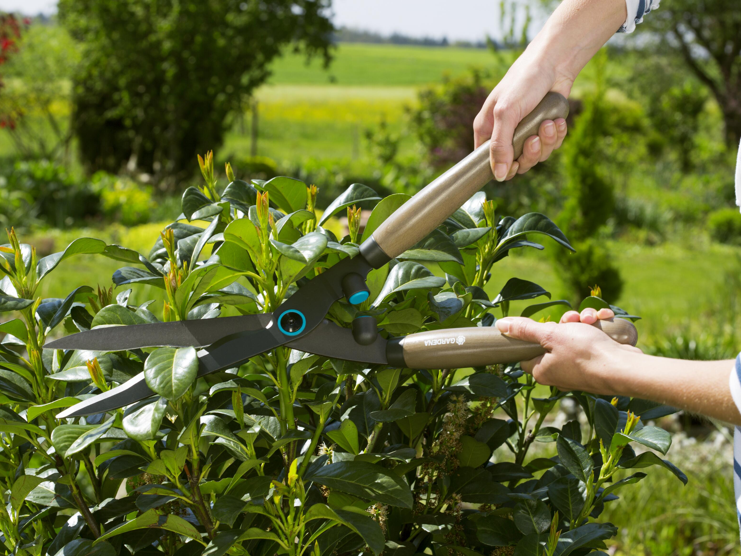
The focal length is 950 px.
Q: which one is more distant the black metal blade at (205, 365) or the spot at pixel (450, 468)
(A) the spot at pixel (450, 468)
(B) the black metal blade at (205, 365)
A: (A)
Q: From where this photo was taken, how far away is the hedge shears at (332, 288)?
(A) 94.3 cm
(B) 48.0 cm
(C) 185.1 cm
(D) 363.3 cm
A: (A)
